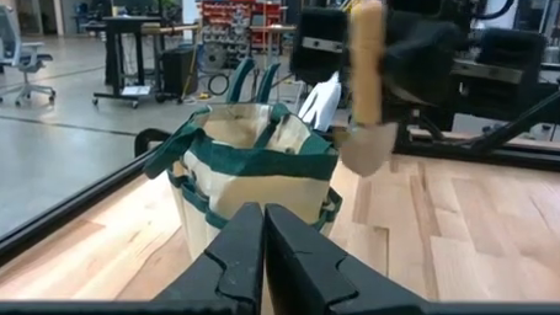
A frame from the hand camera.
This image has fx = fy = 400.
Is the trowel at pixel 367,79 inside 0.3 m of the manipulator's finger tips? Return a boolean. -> true
